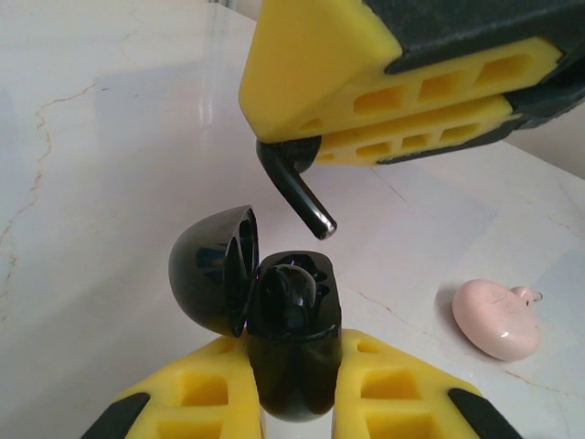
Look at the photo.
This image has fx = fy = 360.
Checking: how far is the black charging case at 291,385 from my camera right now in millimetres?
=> Approximately 74 mm
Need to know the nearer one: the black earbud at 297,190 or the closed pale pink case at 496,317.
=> The black earbud
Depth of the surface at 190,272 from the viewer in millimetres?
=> Approximately 78 mm
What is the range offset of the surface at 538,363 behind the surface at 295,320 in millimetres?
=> Approximately 134 mm
